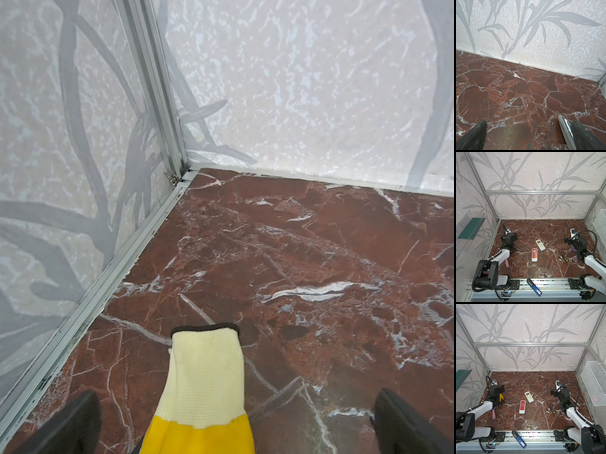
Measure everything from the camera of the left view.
Input: Horizontal and vertical move so the jaws point at the yellow glove seen at 207,413? Measure in inches.
Output: Left 0.8in, down 4.3in
Input: Compute the distance along the gripper's forward axis from the finger tips to the yellow glove seen at 207,413. Measure in inches.
Output: ~2.9in
